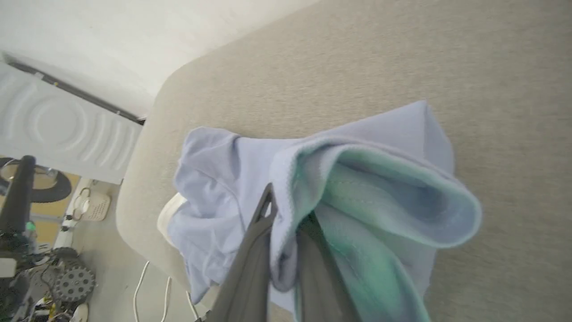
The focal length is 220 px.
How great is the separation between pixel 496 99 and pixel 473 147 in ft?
0.145

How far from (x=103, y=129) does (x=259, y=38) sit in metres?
1.288

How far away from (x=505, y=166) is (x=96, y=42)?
1.146m

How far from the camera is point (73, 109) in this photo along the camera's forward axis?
1.160 m

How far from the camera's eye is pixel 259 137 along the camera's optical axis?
294 millimetres

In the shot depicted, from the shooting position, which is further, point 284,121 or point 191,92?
point 191,92

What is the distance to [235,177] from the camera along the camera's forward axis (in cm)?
26.3

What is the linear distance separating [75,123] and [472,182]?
5.360ft

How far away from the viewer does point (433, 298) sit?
0.150 metres

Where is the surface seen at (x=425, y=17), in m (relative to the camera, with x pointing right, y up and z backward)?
(0.150, 0.152, -0.227)

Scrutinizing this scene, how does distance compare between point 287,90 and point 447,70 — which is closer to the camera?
point 447,70

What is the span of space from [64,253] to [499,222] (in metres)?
2.196

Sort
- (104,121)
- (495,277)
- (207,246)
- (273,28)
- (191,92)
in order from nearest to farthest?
(495,277), (207,246), (273,28), (191,92), (104,121)

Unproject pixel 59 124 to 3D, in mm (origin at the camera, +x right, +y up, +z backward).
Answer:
(-1201, 189, -1128)

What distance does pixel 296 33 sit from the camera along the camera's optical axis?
1.135 feet

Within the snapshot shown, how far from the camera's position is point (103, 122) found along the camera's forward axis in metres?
1.224

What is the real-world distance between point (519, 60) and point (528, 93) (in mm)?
32

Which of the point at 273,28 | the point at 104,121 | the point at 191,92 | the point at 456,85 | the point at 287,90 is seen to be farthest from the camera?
the point at 104,121

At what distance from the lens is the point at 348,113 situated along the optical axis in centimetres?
23.1

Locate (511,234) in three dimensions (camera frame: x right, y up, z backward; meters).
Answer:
(0.149, -0.049, -0.137)

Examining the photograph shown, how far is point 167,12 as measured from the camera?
23.53 inches

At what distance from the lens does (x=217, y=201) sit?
0.266 meters

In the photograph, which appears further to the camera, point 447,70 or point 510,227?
point 447,70
